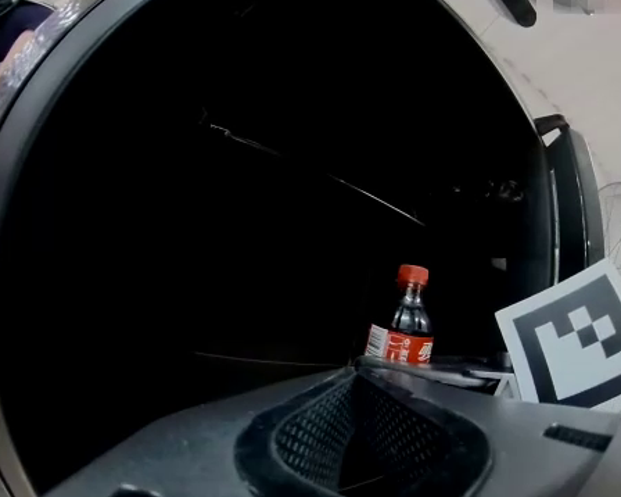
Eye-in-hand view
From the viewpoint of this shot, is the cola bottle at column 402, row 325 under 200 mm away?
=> Yes
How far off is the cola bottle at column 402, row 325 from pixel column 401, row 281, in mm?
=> 48 mm
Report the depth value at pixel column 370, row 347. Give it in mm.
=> 170 mm
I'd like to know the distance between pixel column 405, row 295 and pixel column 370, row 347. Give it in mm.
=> 61 mm
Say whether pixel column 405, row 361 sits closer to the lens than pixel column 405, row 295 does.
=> Yes
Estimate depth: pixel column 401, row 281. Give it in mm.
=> 190 mm
